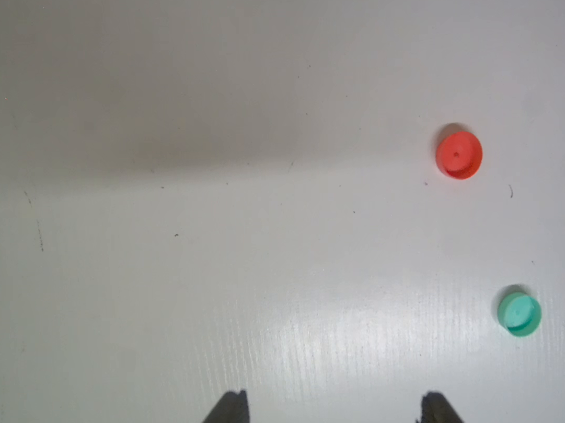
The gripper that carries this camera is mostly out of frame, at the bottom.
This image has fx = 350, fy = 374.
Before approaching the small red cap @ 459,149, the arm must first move 75 mm to the right and 25 mm up.
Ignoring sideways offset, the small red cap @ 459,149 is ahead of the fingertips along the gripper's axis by 141 mm.
